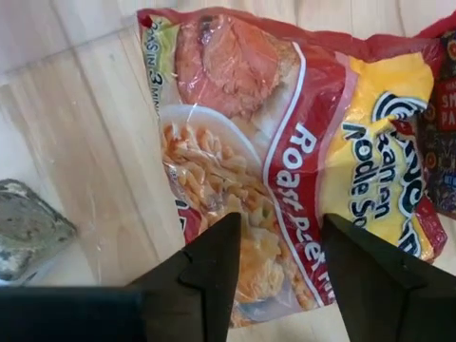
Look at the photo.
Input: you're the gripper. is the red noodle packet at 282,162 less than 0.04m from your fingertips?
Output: Yes
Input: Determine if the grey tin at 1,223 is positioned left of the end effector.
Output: Yes
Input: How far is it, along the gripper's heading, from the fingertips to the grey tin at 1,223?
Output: Around 15mm
